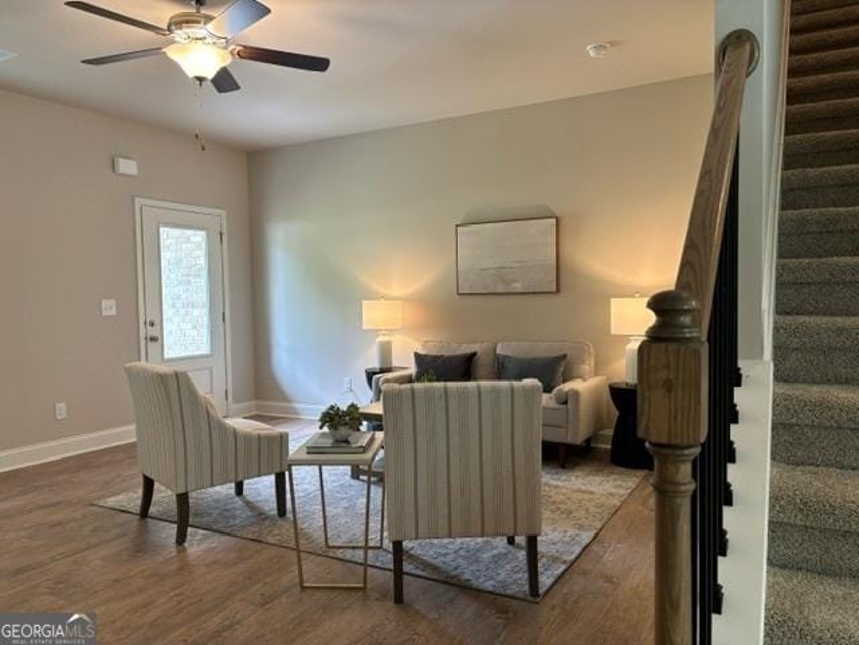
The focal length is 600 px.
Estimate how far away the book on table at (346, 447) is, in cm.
275.0
